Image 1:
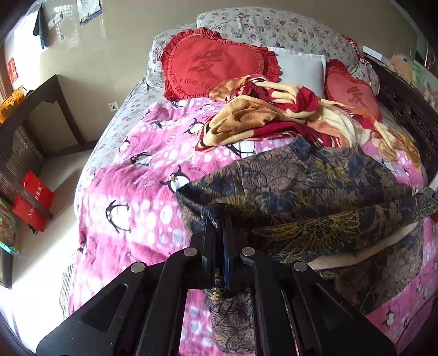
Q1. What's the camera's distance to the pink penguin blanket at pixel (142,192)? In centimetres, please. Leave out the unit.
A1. 23.3

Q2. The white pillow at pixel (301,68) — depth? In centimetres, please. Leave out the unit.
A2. 50.2

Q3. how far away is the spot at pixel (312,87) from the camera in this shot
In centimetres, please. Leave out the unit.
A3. 51.8

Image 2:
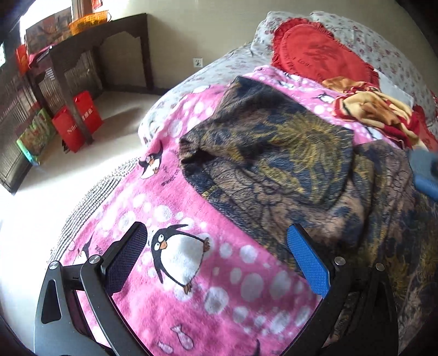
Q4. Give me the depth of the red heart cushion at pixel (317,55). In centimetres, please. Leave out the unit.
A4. 38.5

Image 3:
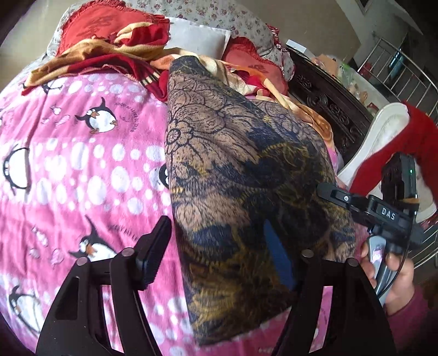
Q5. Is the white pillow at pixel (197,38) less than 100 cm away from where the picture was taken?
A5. yes

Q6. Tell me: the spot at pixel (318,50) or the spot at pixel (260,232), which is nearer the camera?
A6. spot at pixel (260,232)

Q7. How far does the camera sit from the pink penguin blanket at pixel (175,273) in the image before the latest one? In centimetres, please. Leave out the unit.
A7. 11.0

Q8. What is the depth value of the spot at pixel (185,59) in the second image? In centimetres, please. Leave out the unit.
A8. 107.1

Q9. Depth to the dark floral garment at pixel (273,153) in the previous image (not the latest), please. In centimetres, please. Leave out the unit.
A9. 14.8

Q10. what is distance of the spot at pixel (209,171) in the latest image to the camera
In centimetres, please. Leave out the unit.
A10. 12.3

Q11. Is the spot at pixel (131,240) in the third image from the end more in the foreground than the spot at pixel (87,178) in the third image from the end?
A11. yes

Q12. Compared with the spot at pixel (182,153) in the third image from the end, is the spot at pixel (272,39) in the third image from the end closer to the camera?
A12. no

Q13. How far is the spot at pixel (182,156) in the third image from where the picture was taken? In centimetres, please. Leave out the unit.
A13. 12.9

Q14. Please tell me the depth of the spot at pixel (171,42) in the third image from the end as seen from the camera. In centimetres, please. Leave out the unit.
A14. 52.1

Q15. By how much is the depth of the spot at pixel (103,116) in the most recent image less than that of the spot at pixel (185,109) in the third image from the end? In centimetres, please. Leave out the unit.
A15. 31.7

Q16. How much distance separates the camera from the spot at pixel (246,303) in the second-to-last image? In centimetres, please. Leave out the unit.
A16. 9.9

